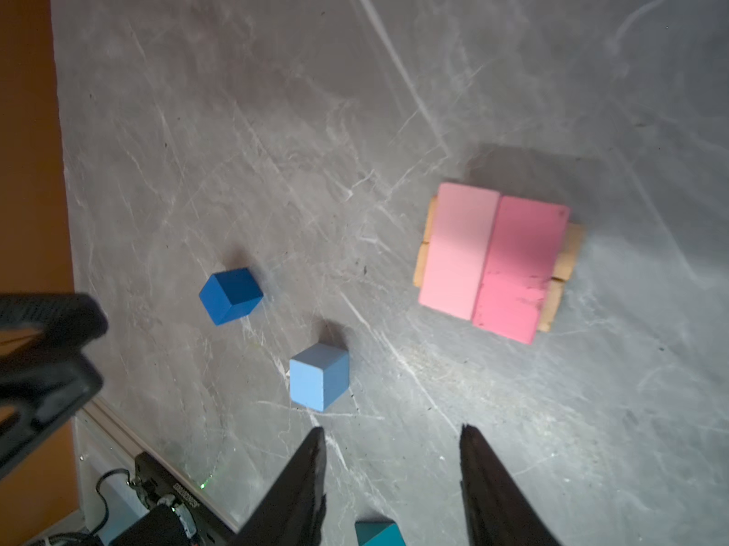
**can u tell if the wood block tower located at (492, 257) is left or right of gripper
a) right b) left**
a

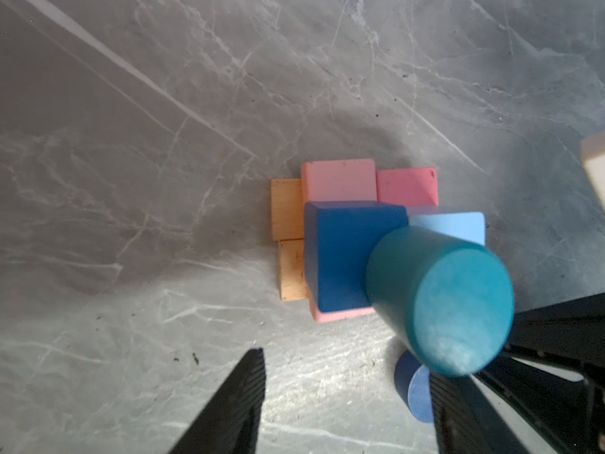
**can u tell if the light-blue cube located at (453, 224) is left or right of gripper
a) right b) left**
a

